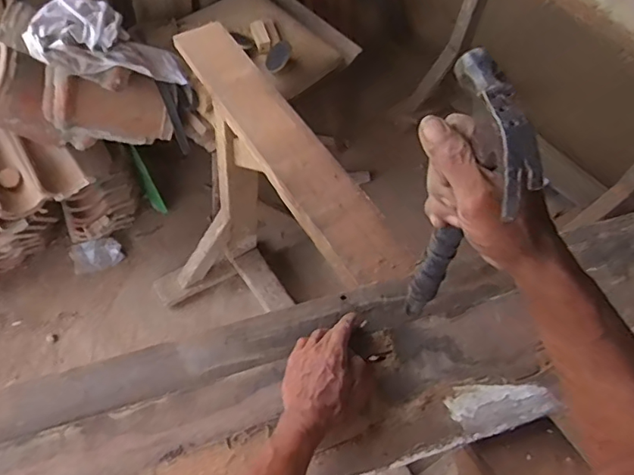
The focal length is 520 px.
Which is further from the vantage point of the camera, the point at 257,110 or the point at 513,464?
the point at 257,110

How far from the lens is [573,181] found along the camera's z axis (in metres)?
1.74

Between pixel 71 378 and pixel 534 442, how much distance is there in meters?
0.61

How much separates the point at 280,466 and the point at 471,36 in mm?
1597

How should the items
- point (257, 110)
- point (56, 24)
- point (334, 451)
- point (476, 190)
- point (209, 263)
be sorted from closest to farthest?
point (476, 190) → point (334, 451) → point (257, 110) → point (56, 24) → point (209, 263)

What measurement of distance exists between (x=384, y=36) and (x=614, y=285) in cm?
143.5

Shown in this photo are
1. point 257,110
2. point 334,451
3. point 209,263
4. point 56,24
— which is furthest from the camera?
point 209,263

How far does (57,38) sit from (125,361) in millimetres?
823

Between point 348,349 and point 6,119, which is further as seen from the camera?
point 6,119

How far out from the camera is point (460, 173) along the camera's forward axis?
1.190 feet

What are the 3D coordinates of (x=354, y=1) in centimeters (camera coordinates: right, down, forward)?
(13.1, -83.1, 184.4)

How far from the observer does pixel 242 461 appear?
634 mm

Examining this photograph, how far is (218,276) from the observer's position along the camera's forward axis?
159.5cm

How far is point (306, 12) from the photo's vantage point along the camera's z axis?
5.290ft

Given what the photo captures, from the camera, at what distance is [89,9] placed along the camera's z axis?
1196mm

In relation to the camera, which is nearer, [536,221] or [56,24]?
[536,221]

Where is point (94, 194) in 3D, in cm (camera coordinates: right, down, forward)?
(-64.5, -12.6, 146.5)

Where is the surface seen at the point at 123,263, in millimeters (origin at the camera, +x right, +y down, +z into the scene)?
(-619, 84, 1627)

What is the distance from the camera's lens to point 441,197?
40.3 cm

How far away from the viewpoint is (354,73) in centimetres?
198.5

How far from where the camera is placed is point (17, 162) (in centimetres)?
136.8

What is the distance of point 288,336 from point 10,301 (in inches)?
48.76

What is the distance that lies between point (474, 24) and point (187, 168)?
103.9 centimetres
